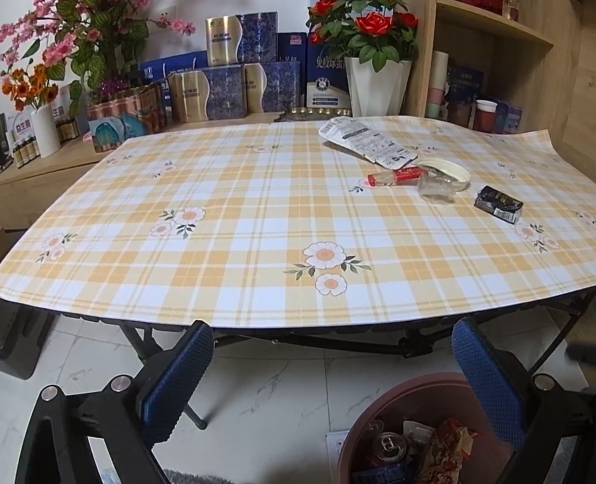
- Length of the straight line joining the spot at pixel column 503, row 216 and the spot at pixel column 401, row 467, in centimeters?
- 39 cm
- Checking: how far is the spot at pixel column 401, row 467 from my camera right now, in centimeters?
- I'd estimate 32 cm.
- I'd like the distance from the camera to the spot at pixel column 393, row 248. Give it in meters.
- 0.28 m or so.
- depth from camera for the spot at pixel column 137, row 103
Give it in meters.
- 0.65 m.
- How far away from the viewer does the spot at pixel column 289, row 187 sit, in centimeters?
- It's roughly 39 cm from the lens.
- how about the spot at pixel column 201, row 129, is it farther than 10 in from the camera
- Yep.
